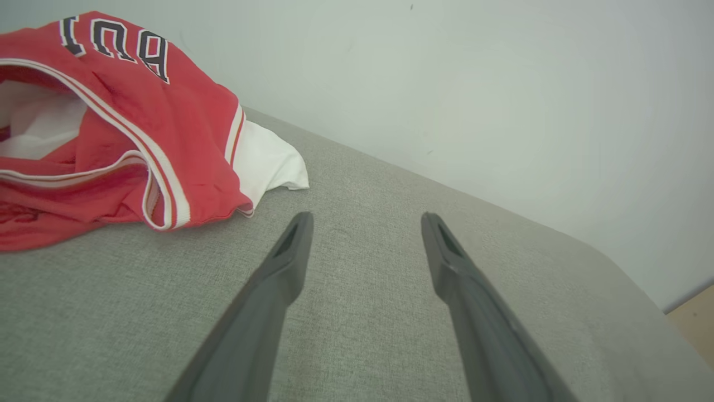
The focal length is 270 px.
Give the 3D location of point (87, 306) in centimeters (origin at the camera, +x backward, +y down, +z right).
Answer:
(-15.4, 5.7, -16.5)

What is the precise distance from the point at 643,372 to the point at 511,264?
194mm

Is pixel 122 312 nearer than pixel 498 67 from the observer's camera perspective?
Yes

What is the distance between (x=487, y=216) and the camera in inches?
18.06

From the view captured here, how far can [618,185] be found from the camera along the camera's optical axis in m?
0.731

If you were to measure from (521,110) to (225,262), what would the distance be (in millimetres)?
702

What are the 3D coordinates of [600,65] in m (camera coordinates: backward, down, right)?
(-0.570, -0.326, 0.534)

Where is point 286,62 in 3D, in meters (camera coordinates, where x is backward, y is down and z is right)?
(-0.577, -0.325, -0.158)

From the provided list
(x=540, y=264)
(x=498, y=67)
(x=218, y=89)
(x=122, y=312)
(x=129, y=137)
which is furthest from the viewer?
(x=498, y=67)

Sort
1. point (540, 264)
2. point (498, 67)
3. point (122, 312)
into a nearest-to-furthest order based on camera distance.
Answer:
point (122, 312) → point (540, 264) → point (498, 67)

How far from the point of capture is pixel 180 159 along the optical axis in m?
0.207

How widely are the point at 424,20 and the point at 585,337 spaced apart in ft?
1.957

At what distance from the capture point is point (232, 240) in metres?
0.221

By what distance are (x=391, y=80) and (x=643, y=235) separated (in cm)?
94.7

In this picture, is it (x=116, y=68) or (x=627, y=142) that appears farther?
(x=627, y=142)

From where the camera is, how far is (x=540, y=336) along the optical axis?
278mm

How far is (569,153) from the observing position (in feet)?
2.241

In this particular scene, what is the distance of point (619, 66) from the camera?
569mm

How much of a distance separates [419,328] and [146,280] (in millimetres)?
209

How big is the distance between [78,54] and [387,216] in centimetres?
30.6

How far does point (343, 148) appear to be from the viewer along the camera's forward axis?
44.9 centimetres

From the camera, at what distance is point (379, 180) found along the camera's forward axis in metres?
0.399

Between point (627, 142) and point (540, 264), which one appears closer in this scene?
point (540, 264)
